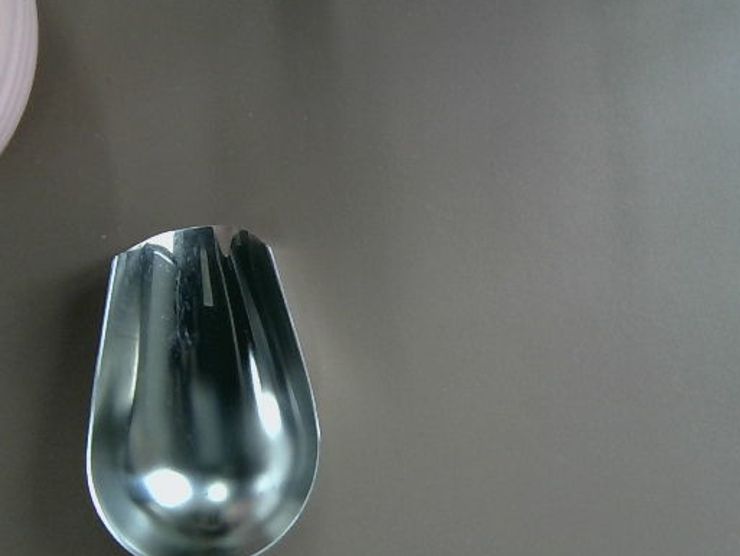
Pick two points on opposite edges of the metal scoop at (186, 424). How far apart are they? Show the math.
True size ≈ 9.9 cm
Edge pixels: (92, 414), (317, 438)
Apparent size = √((317 - 92)² + (438 - 414)²) = 226 px
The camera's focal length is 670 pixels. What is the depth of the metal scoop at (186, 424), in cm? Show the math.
Distance = focal length × true size / apparent size = 670 × 9.9 / 226 = 29.3 cm
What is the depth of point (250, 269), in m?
0.308
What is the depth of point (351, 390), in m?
0.325
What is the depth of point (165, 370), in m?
0.297
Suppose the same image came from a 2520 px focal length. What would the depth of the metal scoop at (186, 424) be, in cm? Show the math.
Distance = focal length × true size / apparent size = 2520 × 9.9 / 226 = 110.4 cm
